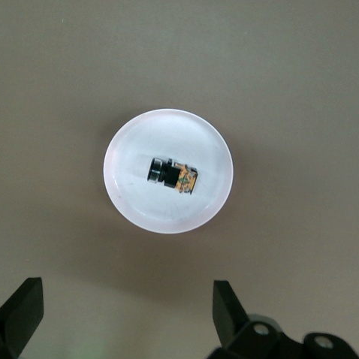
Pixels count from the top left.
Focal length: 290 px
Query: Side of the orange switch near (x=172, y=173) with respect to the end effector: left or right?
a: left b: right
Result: b: right
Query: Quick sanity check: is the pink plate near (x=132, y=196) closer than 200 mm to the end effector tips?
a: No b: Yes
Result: a: No
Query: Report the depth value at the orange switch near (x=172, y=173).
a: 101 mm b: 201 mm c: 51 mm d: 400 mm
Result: d: 400 mm
